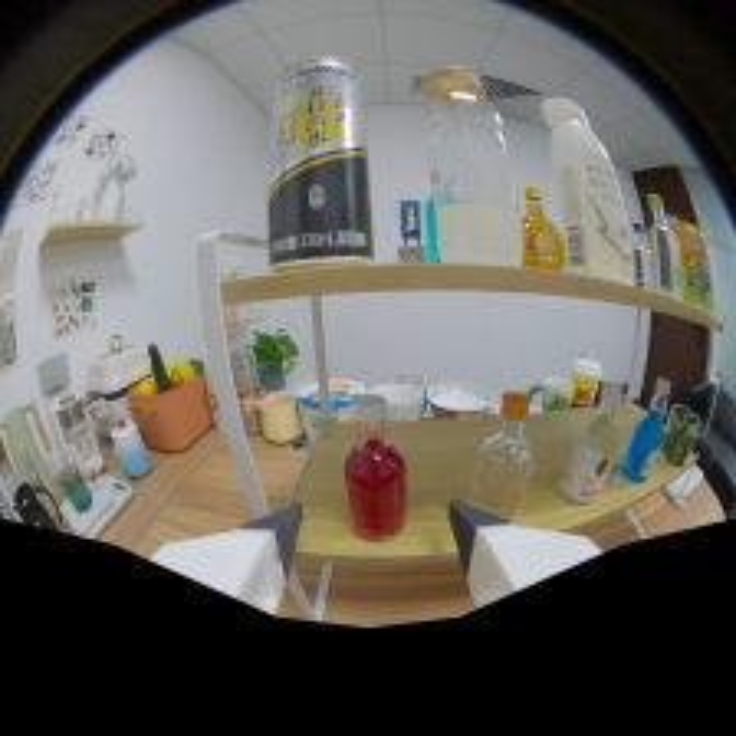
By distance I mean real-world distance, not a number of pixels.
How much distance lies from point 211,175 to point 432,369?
6.099 feet

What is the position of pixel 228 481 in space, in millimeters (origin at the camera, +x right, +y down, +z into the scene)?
(-258, 206, 457)

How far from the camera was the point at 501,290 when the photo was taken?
0.349 feet

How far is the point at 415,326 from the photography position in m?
1.922

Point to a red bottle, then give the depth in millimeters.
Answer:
(376,484), 152 millimeters

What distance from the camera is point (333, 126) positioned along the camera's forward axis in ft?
0.327

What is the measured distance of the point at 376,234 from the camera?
5.789 feet

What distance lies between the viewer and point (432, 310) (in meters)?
1.882

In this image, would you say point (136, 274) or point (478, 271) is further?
point (136, 274)

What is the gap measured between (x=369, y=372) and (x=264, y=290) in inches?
75.66

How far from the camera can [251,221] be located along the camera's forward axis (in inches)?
60.74

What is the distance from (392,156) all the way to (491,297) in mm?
1225

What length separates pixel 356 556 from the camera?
15.8 cm

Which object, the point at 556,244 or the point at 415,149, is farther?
the point at 415,149

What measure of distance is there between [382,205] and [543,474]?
191.3 cm

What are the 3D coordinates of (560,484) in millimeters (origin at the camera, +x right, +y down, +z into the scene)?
(167, 100, 193)

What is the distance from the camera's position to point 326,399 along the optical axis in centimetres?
33.8

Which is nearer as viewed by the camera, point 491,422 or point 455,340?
point 491,422
